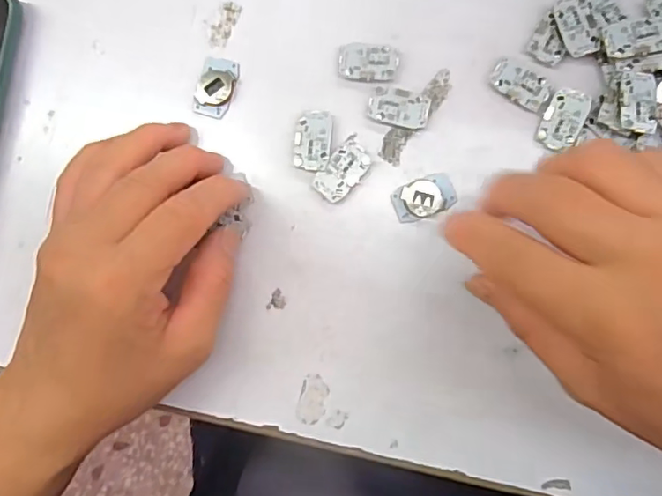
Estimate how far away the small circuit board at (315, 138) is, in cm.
26.9
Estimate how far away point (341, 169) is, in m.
0.266
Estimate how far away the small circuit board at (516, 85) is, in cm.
26.6
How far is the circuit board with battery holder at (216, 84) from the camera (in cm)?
27.6
